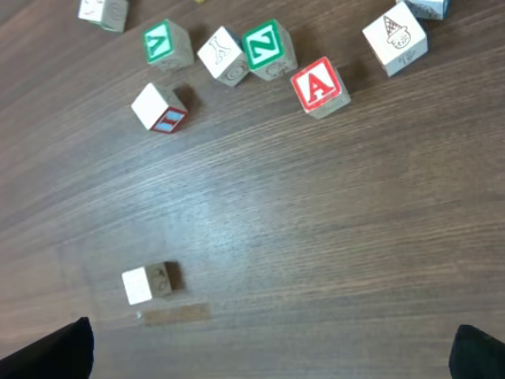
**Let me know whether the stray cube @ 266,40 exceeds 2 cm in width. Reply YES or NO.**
YES

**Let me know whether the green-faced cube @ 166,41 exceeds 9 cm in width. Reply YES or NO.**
NO

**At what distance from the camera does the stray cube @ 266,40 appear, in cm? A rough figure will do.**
28 cm

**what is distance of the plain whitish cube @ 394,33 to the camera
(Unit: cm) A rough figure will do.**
24 cm

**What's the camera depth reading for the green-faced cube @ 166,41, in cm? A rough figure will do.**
31 cm

